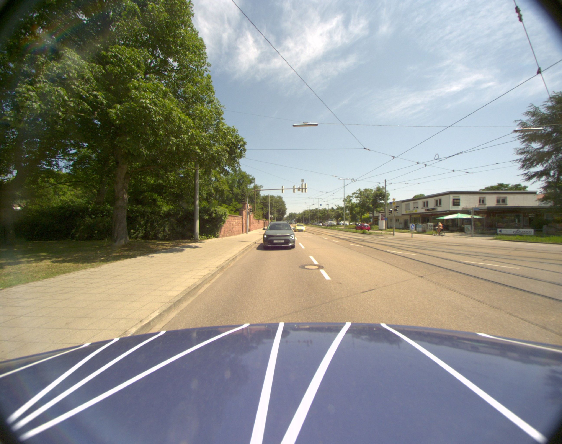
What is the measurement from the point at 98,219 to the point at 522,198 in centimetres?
5767

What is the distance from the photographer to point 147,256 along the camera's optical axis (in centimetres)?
839

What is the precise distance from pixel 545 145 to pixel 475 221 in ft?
33.7

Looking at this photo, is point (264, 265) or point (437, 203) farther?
point (437, 203)

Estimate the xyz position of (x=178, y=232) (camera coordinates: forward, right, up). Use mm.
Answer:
(14000, -7344, -582)

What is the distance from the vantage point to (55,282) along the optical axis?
491 centimetres

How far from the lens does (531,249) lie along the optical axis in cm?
1189

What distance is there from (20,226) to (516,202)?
200ft

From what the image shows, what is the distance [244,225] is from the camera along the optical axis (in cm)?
2442

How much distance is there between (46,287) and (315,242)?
531 inches

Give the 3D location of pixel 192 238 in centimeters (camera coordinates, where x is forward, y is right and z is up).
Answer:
(1452, -656, -107)

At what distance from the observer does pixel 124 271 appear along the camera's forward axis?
5973 millimetres

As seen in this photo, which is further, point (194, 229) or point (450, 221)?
point (450, 221)

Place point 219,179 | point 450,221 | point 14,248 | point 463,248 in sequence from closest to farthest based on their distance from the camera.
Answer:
point 14,248 → point 463,248 → point 219,179 → point 450,221

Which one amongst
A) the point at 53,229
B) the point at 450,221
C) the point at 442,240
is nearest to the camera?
the point at 53,229

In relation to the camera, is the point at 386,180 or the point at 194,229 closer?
the point at 194,229

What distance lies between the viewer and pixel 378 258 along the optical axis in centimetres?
880

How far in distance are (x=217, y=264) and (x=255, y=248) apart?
200 inches

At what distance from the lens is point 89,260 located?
746 cm

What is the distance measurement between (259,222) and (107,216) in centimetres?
2607

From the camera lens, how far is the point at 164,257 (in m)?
8.17

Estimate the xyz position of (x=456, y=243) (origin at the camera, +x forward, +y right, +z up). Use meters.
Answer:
(15.34, 13.54, -1.49)

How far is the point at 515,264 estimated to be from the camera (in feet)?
25.3
